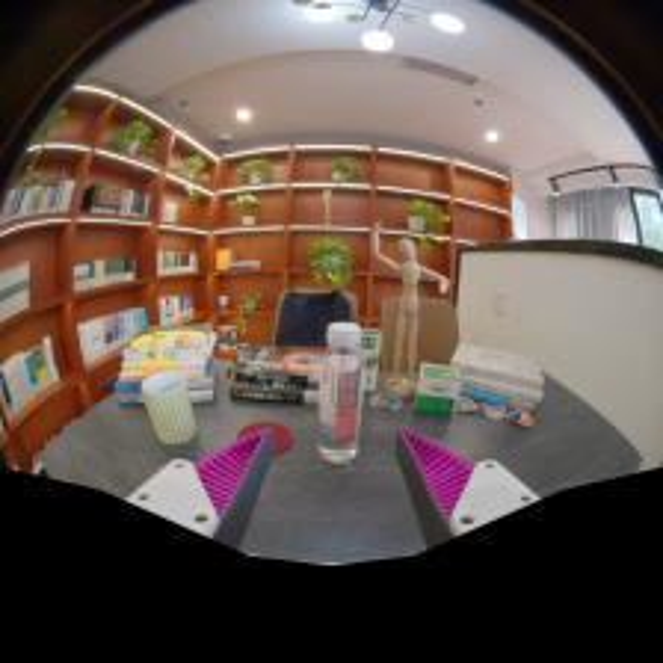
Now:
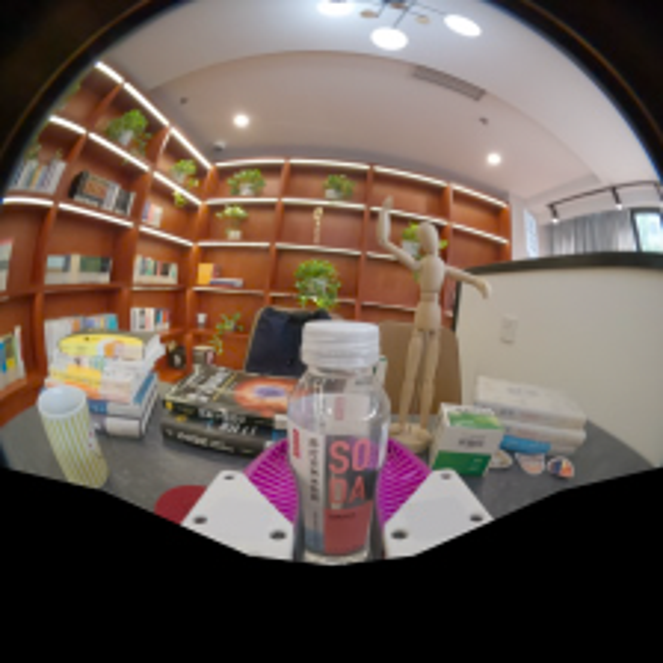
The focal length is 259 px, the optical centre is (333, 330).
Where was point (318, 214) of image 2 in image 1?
[326, 196]
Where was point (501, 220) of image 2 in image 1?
[504, 193]
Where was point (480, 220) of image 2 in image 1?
[483, 193]
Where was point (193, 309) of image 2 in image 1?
[215, 293]
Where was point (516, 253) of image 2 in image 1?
[519, 224]
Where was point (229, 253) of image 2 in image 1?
[245, 237]
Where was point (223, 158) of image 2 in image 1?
[230, 149]
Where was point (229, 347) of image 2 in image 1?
[252, 325]
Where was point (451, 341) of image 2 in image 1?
[450, 312]
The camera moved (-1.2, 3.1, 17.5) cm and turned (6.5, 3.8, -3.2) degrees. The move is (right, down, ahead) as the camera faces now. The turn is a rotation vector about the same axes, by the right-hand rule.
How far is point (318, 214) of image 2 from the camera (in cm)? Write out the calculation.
Same point in image 1: (326, 196)
Lens distortion: too large to triangulate
Depth by eye ~ 218.4 cm
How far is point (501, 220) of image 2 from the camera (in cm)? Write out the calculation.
Same point in image 1: (504, 193)
Lens distortion: too large to triangulate
Depth by eye ~ 216.2 cm
